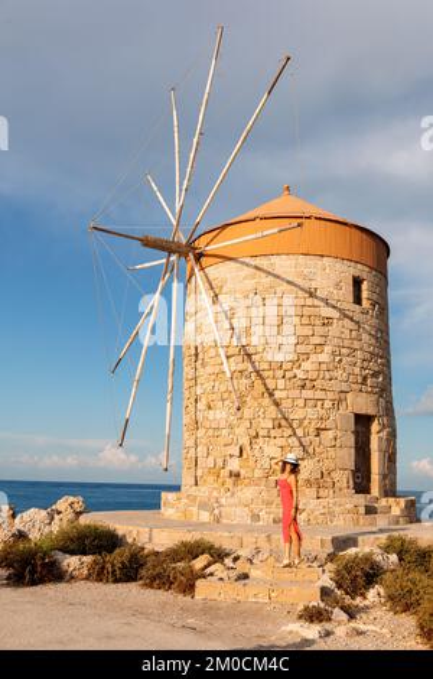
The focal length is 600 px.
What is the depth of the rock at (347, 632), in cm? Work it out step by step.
Edges: (334, 633), (363, 632)
Actual size ≈ 29.4 cm
Size in pixels = sqrt((363 - 334)^2 + (633 - 632)^2) = 29 px
Depth = focal length * actual size / size in pixels = 600 * 29.4 / 29 = 608.3 cm
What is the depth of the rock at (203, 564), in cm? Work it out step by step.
Edges: (193, 570), (211, 557)
Actual size ≈ 31.9 cm
Size in pixels = sqrt((211 - 193)^2 + (570 - 557)^2) = 22 px
Depth = focal length * actual size / size in pixels = 600 * 31.9 / 22 = 870.0 cm
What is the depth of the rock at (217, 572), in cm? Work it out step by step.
Edges: (204, 571), (228, 571)
Actual size ≈ 32.0 cm
Size in pixels = 228 - 204 = 24 px
Depth = focal length * actual size / size in pixels = 600 * 32.0 / 24 = 800.0 cm
